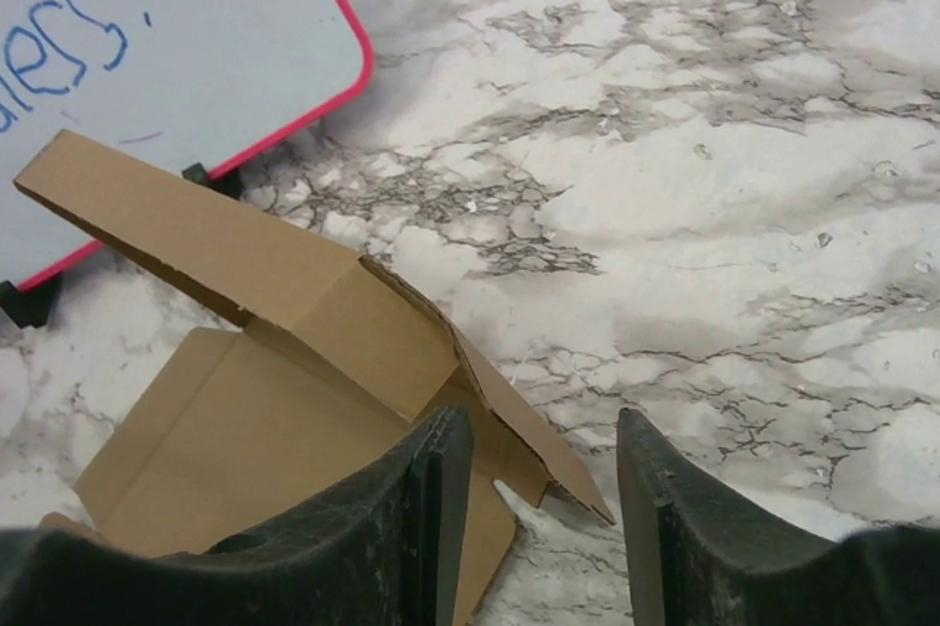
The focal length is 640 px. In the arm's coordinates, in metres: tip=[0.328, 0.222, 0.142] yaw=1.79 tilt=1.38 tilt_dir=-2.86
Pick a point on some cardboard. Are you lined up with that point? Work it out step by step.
Cardboard: at (282, 400)
Where the gripper would land if it went straight down: (646, 531)
Offset right in the image: about -0.188 m
Offset up in the image: about 0.079 m
Image right, in the arm's axes = (cos(yaw), sin(yaw)) = (cos(1.79), sin(1.79)) = (-0.217, 0.976)
Image up, in the arm's axes = (-sin(yaw), cos(yaw)) = (-0.976, -0.217)
Move = offset right * image right + offset up * image up = -0.188 * (-0.217, 0.976) + 0.079 * (-0.976, -0.217) = (-0.036, -0.201) m
Goal = tip + move = (0.328, 0.222) + (-0.036, -0.201) = (0.292, 0.021) m
Distance to move = sqrt((-0.036)^2 + (-0.201)^2) = 0.204 m
Lined up (within 0.02 m)? 0.204 >= 0.02, so no
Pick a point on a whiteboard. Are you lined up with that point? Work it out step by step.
Whiteboard: at (186, 74)
Where the gripper would land if it went straight down: (646, 531)
Offset right in the image: about -0.244 m
Offset up in the image: about 0.266 m
Image right, in the arm's axes = (cos(yaw), sin(yaw)) = (cos(1.79), sin(1.79)) = (-0.217, 0.976)
Image up, in the arm's axes = (-sin(yaw), cos(yaw)) = (-0.976, -0.217)
Move = offset right * image right + offset up * image up = -0.244 * (-0.217, 0.976) + 0.266 * (-0.976, -0.217) = (-0.207, -0.296) m
Goal = tip + move = (0.328, 0.222) + (-0.207, -0.296) = (0.121, -0.074) m
Distance to move = sqrt((-0.207)^2 + (-0.296)^2) = 0.361 m
Lined up (within 0.02 m)? 0.361 >= 0.02, so no
